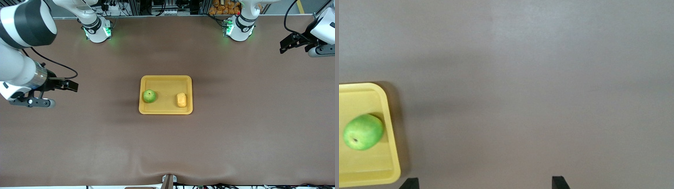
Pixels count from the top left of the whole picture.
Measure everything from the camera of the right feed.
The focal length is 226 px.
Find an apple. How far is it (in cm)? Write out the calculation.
Pixel: (363, 131)
Edges: (351, 120), (375, 144)
Apparent size = sqrt((375 - 351)^2 + (144 - 120)^2) = 34 px
True size: about 7.5 cm
Depth = focal length * true size / apparent size = 226 * 7.5 / 34 = 49.9 cm
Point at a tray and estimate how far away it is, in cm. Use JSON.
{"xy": [348, 174], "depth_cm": 58.6}
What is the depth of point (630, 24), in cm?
53.1
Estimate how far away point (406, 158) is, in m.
0.594
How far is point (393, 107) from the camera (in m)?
0.556
